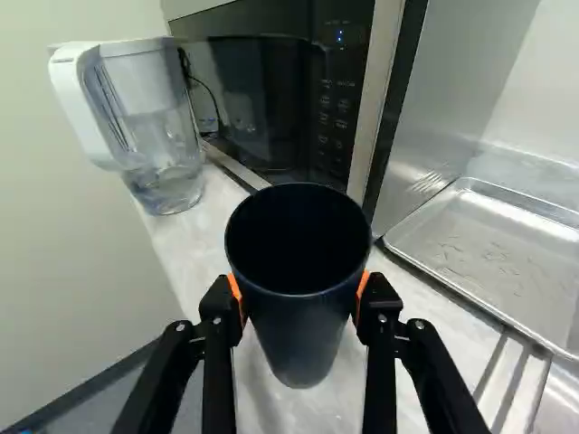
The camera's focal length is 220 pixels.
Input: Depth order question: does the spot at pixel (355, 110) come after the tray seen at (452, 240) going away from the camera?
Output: No
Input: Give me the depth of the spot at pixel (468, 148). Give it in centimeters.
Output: 38.1 centimeters
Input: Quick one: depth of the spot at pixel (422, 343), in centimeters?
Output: 10.8 centimeters
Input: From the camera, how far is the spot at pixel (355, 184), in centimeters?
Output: 21.7 centimeters
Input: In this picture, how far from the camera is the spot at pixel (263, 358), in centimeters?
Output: 21.5 centimeters
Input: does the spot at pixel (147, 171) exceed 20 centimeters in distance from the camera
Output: Yes
